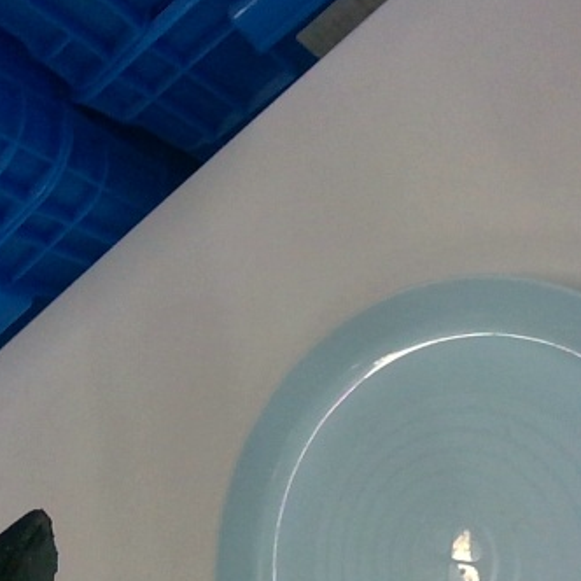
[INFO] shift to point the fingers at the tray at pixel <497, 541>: 5.9 centimeters to the right; 8.7 centimeters down.
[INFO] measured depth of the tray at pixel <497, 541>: 22.5 centimeters.
